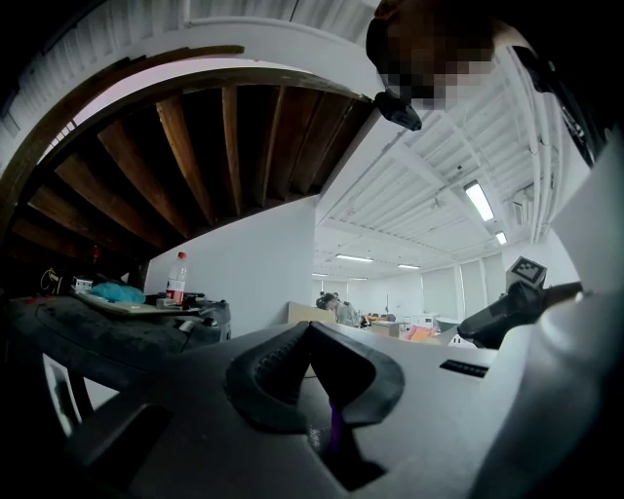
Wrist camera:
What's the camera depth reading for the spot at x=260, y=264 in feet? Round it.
Estimated at 5 ft.
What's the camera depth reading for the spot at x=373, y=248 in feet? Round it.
Estimated at 12 ft.
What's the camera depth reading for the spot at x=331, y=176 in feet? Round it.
Estimated at 5 ft.
